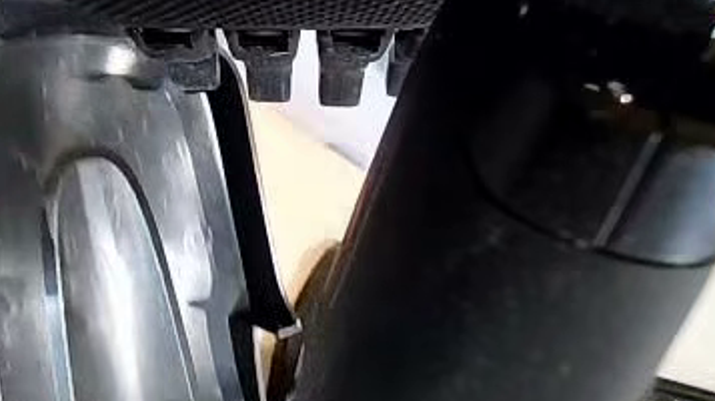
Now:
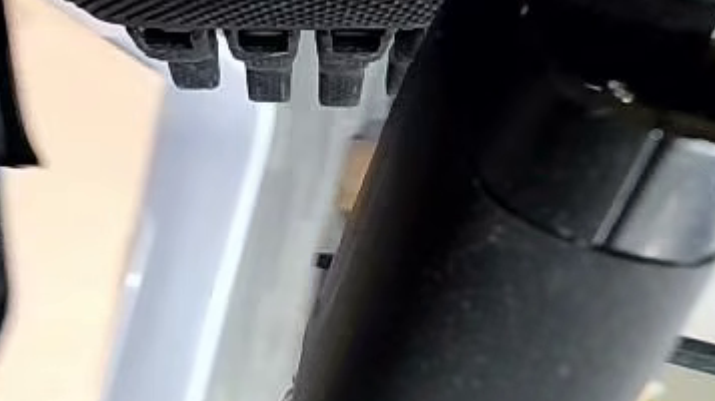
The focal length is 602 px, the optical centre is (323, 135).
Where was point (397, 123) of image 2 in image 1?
on the gripper
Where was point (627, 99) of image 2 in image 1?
on the gripper
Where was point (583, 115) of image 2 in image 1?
on the gripper
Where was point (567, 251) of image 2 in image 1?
on the gripper
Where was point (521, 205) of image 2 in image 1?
on the gripper
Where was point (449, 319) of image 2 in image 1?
on the gripper
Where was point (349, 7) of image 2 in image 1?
on the gripper
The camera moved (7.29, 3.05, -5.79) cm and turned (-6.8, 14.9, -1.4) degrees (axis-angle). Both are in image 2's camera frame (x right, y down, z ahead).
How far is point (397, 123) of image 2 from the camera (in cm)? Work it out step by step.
Match in image 1: it moves with the camera, so can't triangulate
Depth: about 7.7 cm
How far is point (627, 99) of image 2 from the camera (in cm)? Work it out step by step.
Match in image 1: it moves with the camera, so can't triangulate
Depth: about 5.9 cm
